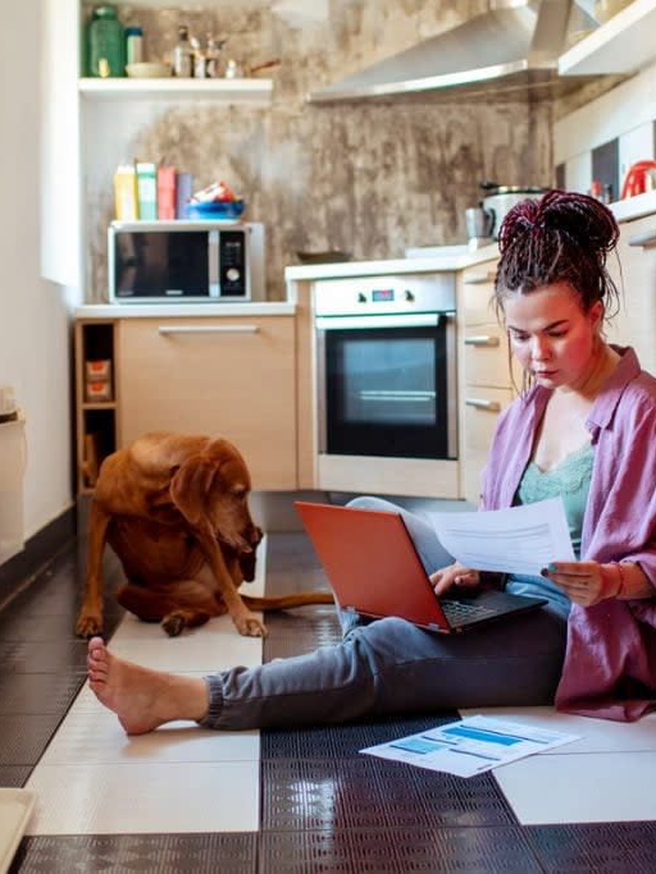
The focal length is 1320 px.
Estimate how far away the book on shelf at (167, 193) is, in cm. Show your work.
Endpoints: (167, 165), (165, 220)
True size ~ 22.4 cm
Size in pixels = sqrt((167 - 165)**2 + (220 - 165)**2) = 55 px
Distance from the camera = focal length * true size / size in pixels = 1320 * 22.4 / 55 = 537.6 cm
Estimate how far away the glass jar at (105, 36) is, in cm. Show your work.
Endpoints: (104, 4), (106, 77)
True size ~ 29.8 cm
Size in pixels = sqrt((106 - 104)**2 + (77 - 4)**2) = 73 px
Distance from the camera = focal length * true size / size in pixels = 1320 * 29.8 / 73 = 538.8 cm
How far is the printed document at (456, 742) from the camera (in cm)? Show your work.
Endpoints: (361, 752), (578, 738)
True size ~ 34.1 cm
Size in pixels = sqrt((578 - 361)**2 + (752 - 738)**2) = 217 px
Distance from the camera = focal length * true size / size in pixels = 1320 * 34.1 / 217 = 207.4 cm
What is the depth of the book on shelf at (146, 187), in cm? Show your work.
Endpoints: (146, 162), (146, 220)
True size ~ 23.7 cm
Size in pixels = 220 - 162 = 58 px
Distance from the camera = focal length * true size / size in pixels = 1320 * 23.7 / 58 = 539.4 cm
